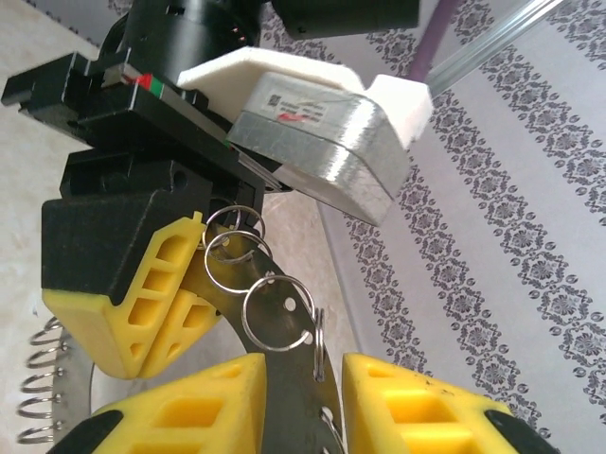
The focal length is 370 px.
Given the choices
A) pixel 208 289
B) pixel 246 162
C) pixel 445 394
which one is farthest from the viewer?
pixel 246 162

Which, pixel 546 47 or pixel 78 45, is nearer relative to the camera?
pixel 78 45

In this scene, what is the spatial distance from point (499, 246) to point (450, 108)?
0.324 metres

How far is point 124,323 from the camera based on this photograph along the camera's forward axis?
0.387ft

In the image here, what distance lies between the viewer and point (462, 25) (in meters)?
0.724

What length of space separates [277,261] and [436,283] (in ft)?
0.975

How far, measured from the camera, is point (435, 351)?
65.2 centimetres

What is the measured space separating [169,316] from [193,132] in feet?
0.218

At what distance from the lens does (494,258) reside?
2.092ft

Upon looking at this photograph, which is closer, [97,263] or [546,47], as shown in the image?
[97,263]

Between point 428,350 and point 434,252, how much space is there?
182 mm

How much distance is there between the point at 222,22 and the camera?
146 mm

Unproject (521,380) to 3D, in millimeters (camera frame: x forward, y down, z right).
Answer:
(558, 227, 330)

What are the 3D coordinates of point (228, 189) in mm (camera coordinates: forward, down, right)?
(145, -16, -29)

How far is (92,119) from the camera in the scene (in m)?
0.109

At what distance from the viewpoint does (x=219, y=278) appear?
129 millimetres

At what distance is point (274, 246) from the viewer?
0.663 meters
